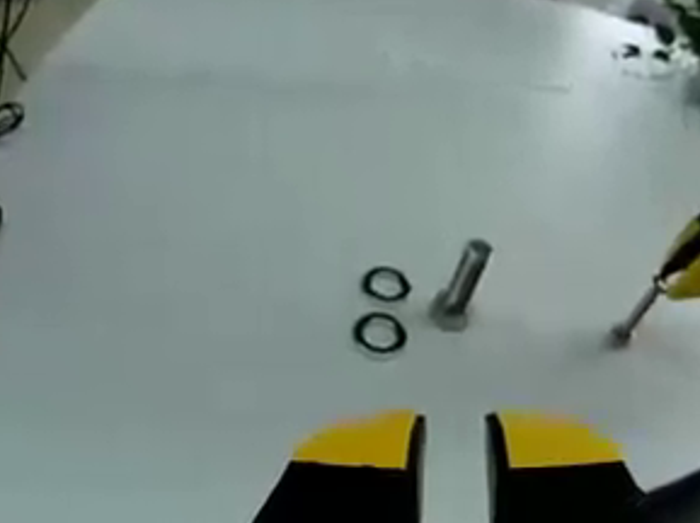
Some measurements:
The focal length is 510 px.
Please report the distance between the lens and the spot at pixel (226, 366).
~30.9 centimeters

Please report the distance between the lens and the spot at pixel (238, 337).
~32.5 centimeters

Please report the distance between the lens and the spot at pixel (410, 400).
~31.1 centimeters

